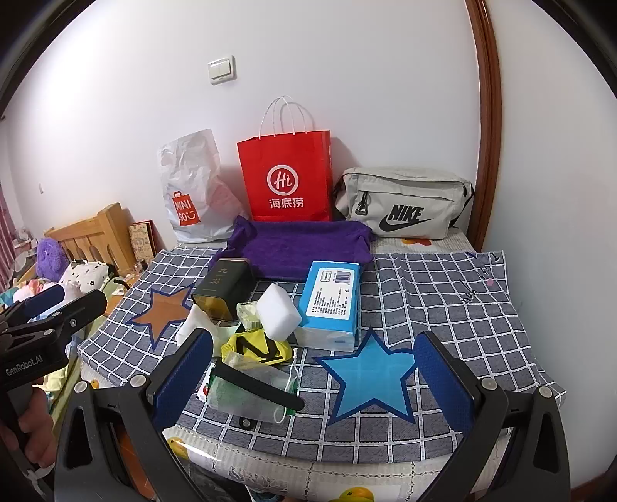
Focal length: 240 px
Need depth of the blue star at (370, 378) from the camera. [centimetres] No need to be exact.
30 cm

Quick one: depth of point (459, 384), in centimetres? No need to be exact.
6 cm

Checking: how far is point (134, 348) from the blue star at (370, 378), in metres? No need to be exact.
0.44 m

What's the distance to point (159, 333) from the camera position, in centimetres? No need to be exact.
38 cm

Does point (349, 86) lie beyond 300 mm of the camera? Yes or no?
yes

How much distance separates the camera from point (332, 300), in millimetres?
363 mm

